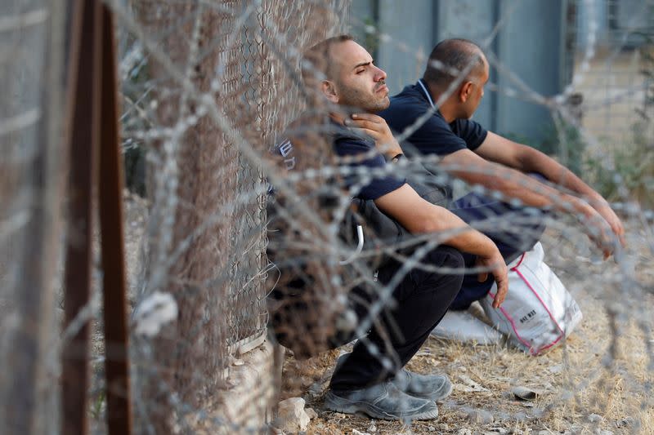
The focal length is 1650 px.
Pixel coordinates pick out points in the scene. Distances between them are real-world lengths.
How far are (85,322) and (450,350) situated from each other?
4941mm

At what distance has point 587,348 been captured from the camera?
798cm

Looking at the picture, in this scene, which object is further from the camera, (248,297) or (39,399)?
(248,297)

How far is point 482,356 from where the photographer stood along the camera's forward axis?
7859 millimetres

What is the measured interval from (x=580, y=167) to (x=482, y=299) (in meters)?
6.46

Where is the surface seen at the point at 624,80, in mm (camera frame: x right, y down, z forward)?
(3300, -1525, 18359)

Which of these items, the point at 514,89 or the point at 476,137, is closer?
the point at 476,137

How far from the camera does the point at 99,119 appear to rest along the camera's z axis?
3.30m

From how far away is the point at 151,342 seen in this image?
3979 mm

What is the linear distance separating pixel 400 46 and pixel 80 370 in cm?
118

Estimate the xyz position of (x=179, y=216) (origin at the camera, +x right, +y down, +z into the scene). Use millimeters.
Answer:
(-359, -2, 4023)

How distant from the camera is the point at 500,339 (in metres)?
8.05

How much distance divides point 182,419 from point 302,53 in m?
2.17

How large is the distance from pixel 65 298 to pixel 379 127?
3214 mm

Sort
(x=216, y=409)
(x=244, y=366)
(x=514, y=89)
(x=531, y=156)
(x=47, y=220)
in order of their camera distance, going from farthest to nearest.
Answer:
(x=514, y=89) > (x=531, y=156) > (x=244, y=366) > (x=216, y=409) > (x=47, y=220)

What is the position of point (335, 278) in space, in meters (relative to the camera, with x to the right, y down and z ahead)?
(0.02, 0.13, 3.37)

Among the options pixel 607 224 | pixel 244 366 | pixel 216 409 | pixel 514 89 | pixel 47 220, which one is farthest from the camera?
pixel 514 89

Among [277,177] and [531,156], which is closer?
[277,177]

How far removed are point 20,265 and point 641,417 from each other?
3.55 meters

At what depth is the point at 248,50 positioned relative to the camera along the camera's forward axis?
633cm

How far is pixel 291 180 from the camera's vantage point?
343 cm

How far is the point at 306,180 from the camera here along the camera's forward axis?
4.22 metres

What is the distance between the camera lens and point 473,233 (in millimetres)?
6324
